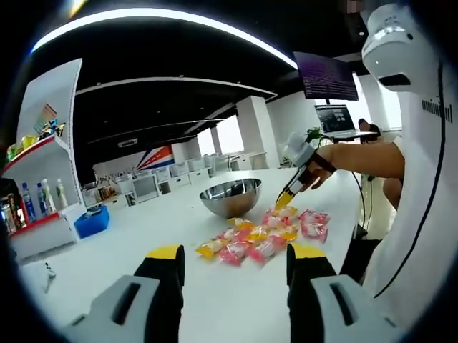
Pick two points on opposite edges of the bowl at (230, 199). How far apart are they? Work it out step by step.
Actual span ≈ 15.4 cm
Edge pixels: (205, 205), (259, 194)
Span in pixels = √((259 − 205)² + (205 − 194)²) = 55 px
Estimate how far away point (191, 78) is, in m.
2.575
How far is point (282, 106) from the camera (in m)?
4.733
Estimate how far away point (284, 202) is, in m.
0.359
